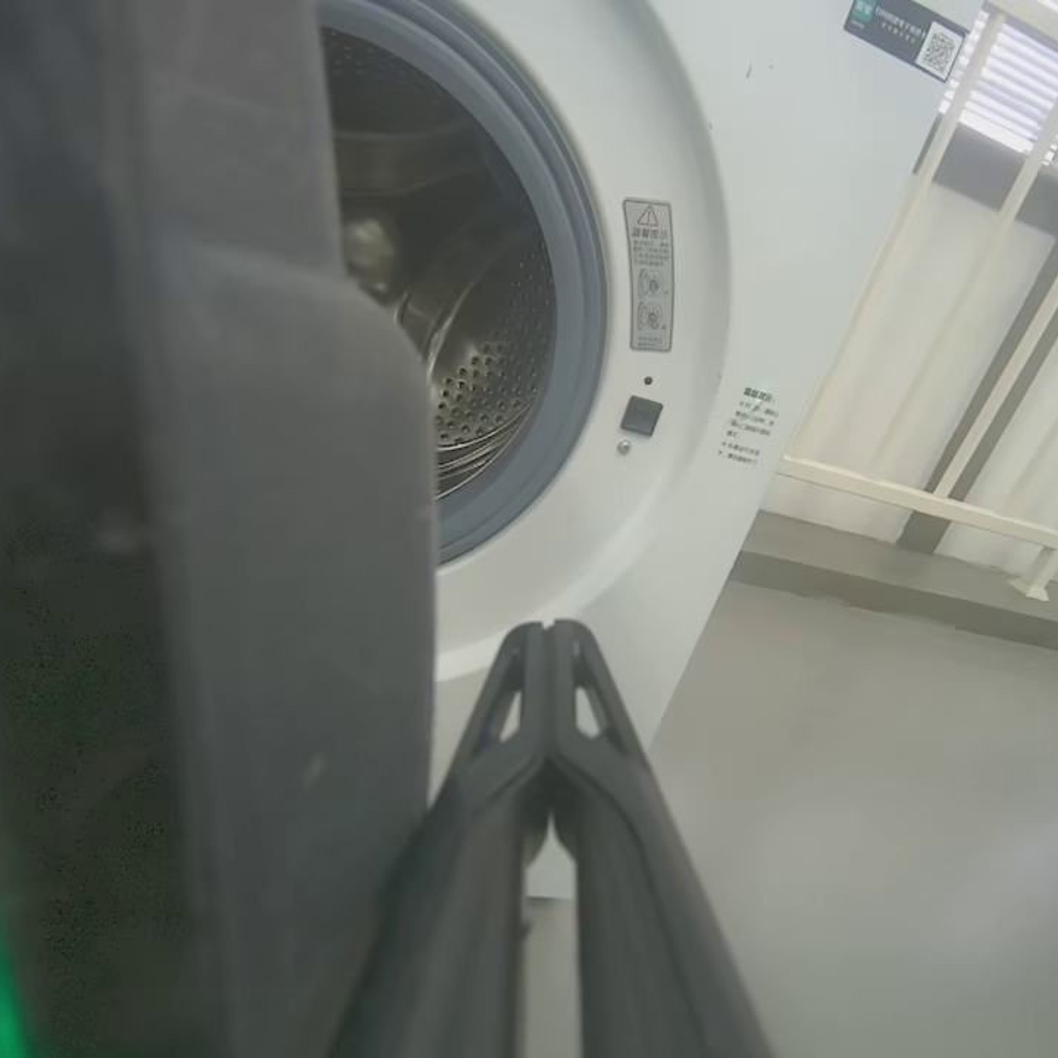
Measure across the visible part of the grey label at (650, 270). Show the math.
True size ≈ 8.1 cm
Edges: (646, 200), (656, 351)
Apparent size = √((656 − 646)² + (351 − 200)²) = 151 px
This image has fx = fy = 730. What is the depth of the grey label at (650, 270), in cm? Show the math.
Distance = focal length × true size / apparent size = 730 × 8.1 / 151 = 39.2 cm
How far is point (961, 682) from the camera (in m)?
1.244
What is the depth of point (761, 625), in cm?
121.0
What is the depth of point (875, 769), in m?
0.963
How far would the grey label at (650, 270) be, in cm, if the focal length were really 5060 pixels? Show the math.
Distance = focal length × true size / apparent size = 5060 × 8.1 / 151 = 271.4 cm
